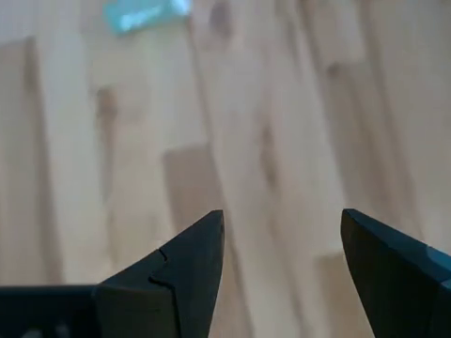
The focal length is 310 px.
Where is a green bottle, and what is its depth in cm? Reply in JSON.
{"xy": [145, 14], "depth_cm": 23.8}
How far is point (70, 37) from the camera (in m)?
0.25
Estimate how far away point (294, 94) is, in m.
0.24
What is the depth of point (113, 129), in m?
0.24
